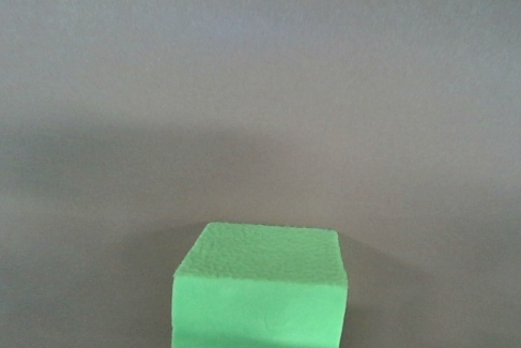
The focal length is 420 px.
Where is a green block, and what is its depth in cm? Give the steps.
Location: (257, 327)
Edge pixels: (172, 316), (341, 330)
Size in the image = sqrt((341 - 172)^2 + (330 - 316)^2) = 170 px
Physical size: about 5.5 cm
Distance from the camera = focal length * physical size / size in the image = 420 * 5.5 / 170 = 13.6 cm
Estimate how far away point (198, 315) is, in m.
0.133
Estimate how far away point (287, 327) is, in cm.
13.3
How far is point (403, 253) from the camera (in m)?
0.190
